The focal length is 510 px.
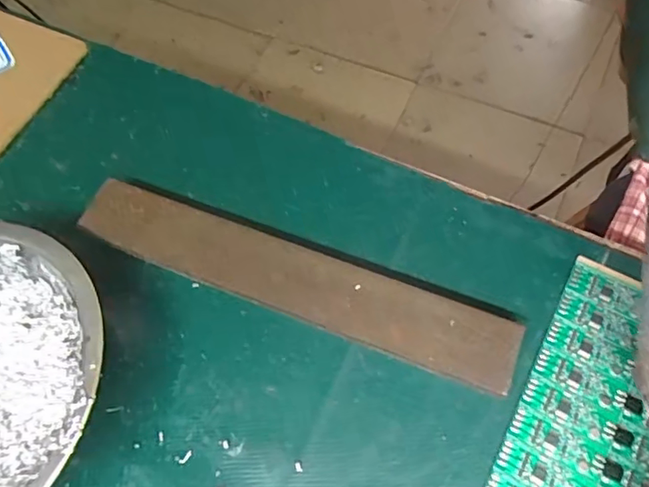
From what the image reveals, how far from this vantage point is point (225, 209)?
0.865 ft

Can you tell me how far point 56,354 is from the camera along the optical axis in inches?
9.47

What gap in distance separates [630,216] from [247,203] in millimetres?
259

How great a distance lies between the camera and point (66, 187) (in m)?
0.281

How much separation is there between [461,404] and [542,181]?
2.900 ft

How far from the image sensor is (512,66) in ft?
3.437

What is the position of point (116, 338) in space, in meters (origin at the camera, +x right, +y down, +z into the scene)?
(-0.093, 0.042, 0.249)

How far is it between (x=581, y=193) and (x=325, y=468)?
88.3 cm

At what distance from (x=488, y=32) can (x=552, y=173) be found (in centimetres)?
34.5

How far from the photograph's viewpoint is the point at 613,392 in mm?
202

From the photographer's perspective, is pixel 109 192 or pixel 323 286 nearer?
pixel 323 286

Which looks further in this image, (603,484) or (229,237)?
(229,237)

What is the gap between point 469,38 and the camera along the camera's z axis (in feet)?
3.422

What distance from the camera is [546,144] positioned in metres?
0.995

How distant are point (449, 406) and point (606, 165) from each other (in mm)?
891

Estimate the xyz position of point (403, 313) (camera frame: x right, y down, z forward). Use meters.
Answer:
(0.035, 0.029, 0.216)

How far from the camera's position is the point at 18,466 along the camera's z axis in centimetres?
23.0

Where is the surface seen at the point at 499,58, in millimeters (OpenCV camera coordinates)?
(390, -409, 1051)

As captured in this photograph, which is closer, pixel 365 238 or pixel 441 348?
pixel 441 348

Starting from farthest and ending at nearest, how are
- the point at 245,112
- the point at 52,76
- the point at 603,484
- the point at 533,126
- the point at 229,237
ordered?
the point at 533,126, the point at 52,76, the point at 245,112, the point at 229,237, the point at 603,484

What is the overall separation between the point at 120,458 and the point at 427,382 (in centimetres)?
13.1

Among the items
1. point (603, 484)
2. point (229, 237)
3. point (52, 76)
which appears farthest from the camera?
point (52, 76)

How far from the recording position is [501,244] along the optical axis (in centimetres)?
23.3
